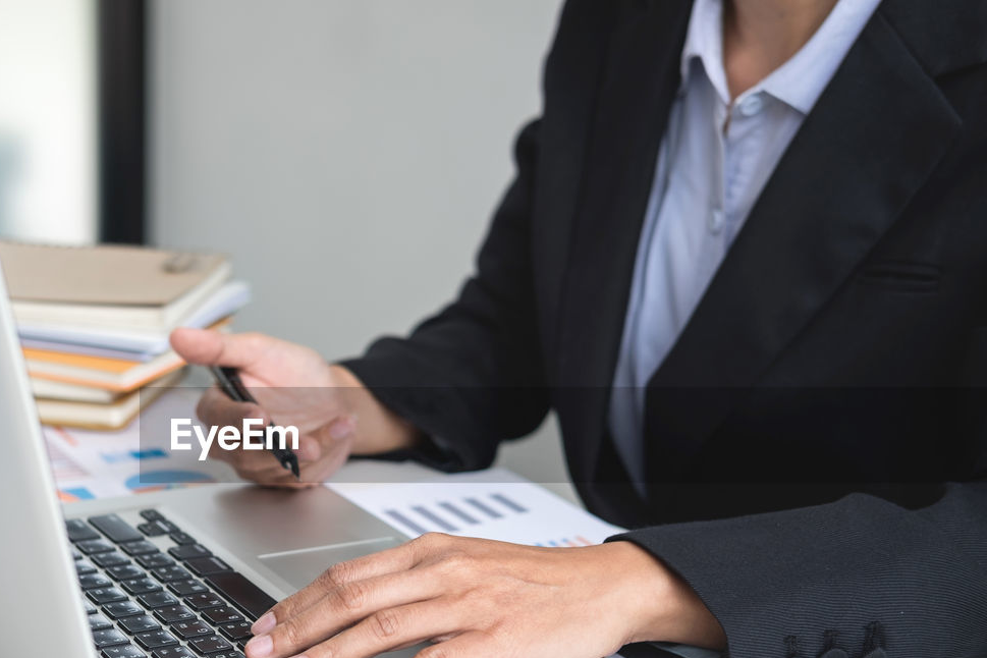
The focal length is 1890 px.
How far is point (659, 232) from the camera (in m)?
1.038
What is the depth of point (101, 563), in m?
0.778
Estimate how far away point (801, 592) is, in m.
0.742
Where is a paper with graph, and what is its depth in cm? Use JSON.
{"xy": [490, 521], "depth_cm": 89.2}
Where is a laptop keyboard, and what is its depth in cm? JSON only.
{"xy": [200, 646], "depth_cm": 71.0}
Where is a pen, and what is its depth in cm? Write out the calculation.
Location: (244, 396)
Endpoints: (217, 366), (297, 478)
Size in pixels = √((297 - 217)² + (478 - 366)²) = 138 px
Real size ≈ 6.7 cm
Depth = focal length × real size / size in pixels = 1890 × 6.7 / 138 = 91.8 cm
